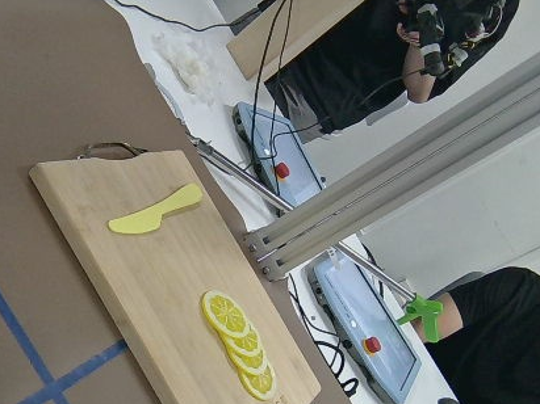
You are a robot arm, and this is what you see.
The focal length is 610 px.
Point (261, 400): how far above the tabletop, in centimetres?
About 1.7 centimeters

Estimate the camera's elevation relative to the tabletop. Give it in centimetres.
About 35.7 centimeters

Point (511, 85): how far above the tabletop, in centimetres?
About 34.0 centimeters

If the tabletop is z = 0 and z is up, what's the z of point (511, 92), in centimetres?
About 33.7 centimeters

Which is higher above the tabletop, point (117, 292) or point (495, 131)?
Point (495, 131)

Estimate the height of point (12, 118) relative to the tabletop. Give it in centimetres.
About 0.0 centimeters

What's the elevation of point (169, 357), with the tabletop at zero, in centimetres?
About 1.7 centimeters

